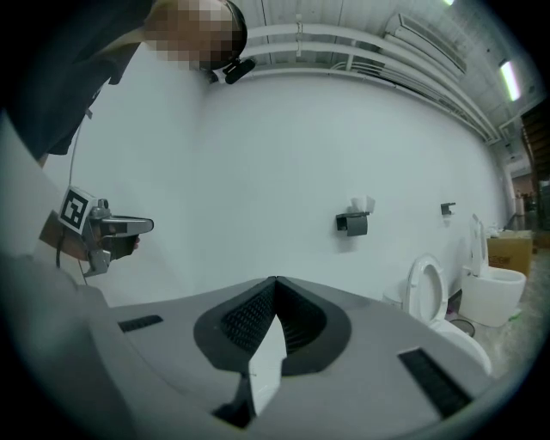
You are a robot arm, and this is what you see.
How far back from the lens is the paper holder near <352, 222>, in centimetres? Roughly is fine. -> 68 cm
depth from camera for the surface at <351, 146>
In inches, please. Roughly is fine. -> 33 in
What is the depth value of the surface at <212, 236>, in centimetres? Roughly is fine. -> 85 cm
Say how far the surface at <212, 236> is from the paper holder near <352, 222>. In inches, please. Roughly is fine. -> 36 in
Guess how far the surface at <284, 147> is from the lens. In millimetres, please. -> 868 mm
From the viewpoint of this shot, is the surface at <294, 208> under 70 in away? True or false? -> True
